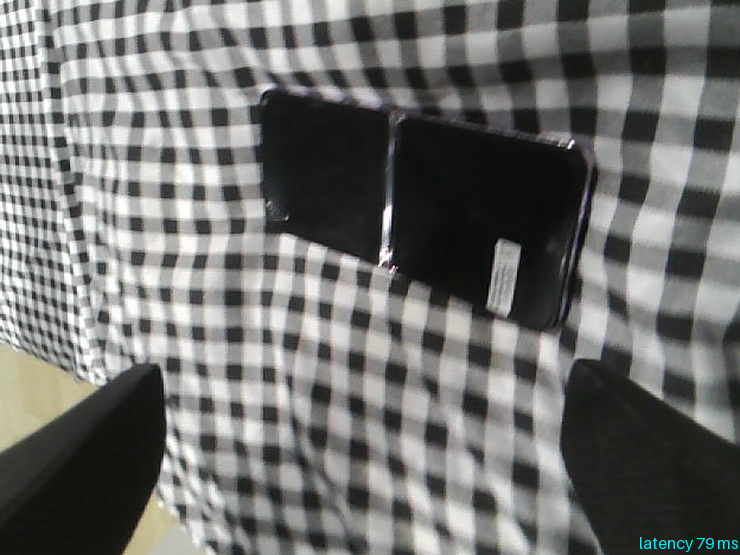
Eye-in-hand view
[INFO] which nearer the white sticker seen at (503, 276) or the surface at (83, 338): the white sticker seen at (503, 276)
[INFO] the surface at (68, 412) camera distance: 93 millimeters
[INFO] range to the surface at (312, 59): 247 millimeters
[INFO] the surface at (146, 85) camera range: 312 millimeters
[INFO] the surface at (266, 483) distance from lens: 313 millimeters
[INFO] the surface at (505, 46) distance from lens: 193 millimeters
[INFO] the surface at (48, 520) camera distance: 75 millimeters
